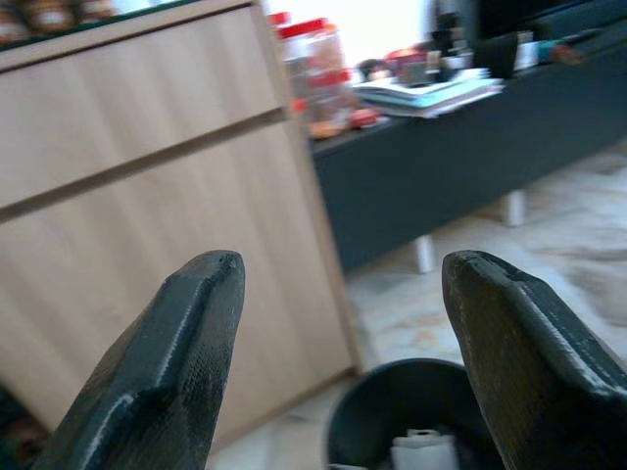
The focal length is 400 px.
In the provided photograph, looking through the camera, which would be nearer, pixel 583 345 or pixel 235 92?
pixel 583 345

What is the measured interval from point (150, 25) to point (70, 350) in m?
0.52

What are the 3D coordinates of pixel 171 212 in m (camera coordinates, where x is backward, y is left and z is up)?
(-0.630, 0.226, 0.032)

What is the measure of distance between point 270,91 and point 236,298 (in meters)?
0.58

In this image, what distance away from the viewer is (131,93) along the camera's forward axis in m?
0.54

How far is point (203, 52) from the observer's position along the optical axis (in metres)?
0.56

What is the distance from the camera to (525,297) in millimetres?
70

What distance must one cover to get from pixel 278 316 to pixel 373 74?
30.41 inches

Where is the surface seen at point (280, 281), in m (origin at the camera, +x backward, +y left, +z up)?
(-0.768, 0.066, -0.092)

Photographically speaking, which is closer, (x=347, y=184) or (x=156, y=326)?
(x=156, y=326)

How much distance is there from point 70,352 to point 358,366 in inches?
23.14

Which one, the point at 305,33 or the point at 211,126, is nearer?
the point at 211,126

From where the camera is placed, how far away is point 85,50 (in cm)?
50.8

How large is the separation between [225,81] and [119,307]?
1.316 feet

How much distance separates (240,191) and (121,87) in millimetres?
225

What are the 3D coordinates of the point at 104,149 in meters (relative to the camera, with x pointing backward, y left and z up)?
(-0.556, 0.294, 0.117)

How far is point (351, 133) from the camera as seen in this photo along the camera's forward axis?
92.5 centimetres

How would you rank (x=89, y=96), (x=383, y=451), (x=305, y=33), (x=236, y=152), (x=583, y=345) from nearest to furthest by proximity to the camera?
(x=583, y=345), (x=89, y=96), (x=236, y=152), (x=383, y=451), (x=305, y=33)

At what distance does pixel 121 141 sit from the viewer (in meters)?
0.56

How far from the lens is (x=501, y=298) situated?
7.3 centimetres

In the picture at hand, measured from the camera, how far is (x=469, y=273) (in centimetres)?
8.7

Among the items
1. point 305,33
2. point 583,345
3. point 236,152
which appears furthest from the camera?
point 305,33

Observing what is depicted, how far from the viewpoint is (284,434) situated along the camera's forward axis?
0.93 m
